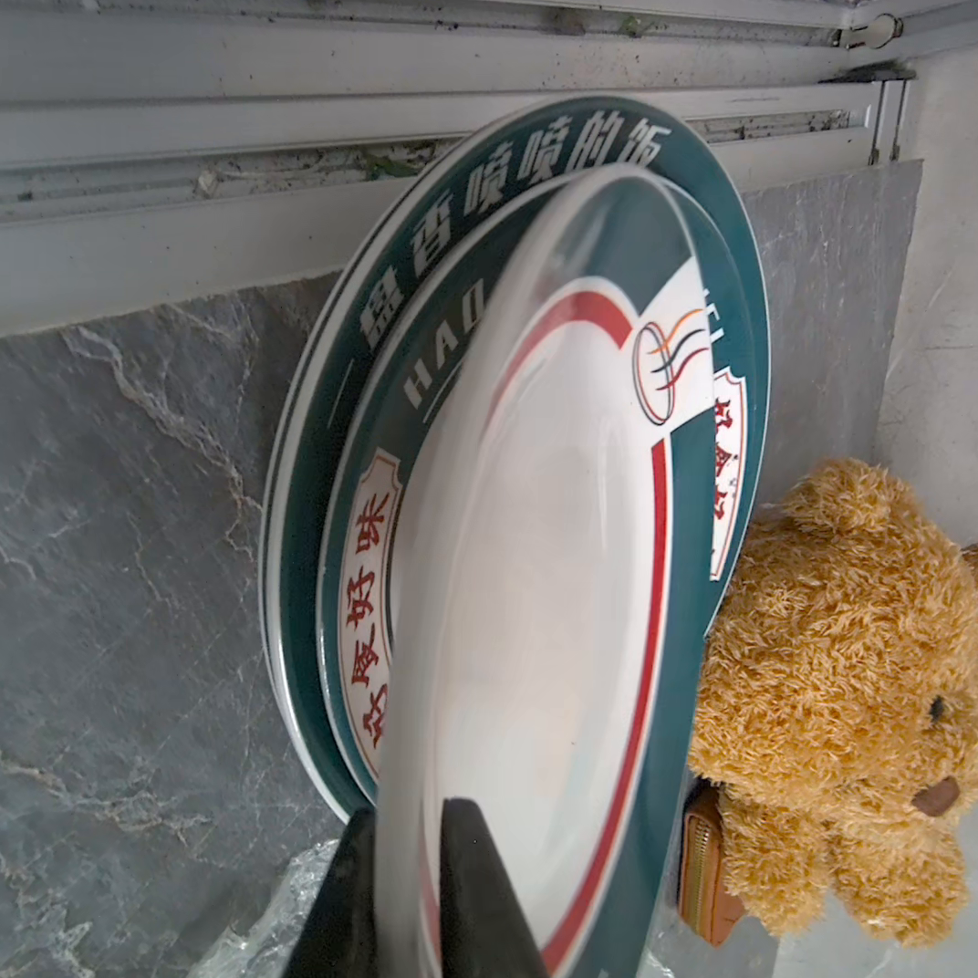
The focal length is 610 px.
Prompt: How far must you still advance to be level with the brown teddy bear?
Response: About 9.9 cm

Prompt: Would a move to the left bring the gripper in line with the brown teddy bear? (Y/N)
Response: N

